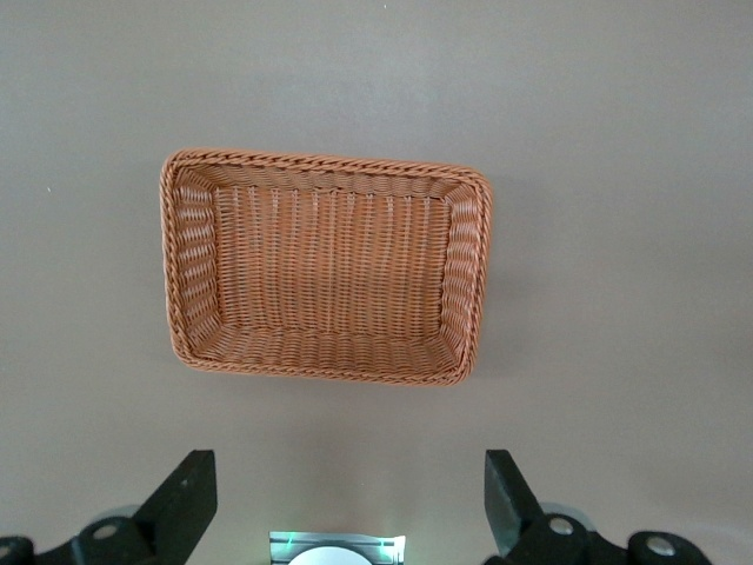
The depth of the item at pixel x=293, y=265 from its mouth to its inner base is 6.3 cm.
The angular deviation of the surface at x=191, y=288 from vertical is 20°.
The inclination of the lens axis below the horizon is 76°.
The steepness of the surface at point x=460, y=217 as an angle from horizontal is 68°.
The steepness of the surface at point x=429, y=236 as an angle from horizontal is 0°.
